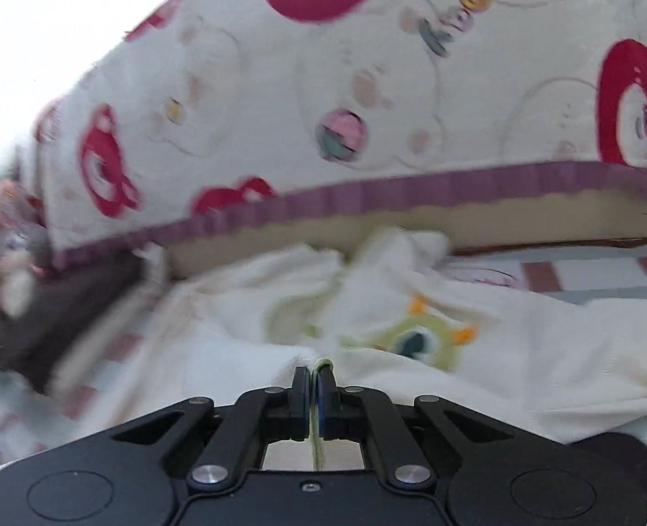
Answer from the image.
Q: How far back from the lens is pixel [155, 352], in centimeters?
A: In this image, the depth of pixel [155, 352] is roughly 41 cm.
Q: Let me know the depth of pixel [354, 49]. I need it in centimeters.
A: The distance between the lens and pixel [354, 49] is 37 cm.
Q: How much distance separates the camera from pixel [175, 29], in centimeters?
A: The depth of pixel [175, 29] is 42 cm.
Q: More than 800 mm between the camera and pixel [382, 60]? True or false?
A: False.
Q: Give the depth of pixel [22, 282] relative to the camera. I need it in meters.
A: From the lens, pixel [22, 282] is about 0.55 m away.
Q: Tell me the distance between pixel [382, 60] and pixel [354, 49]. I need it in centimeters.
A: Between pixel [382, 60] and pixel [354, 49], the distance is 4 cm.
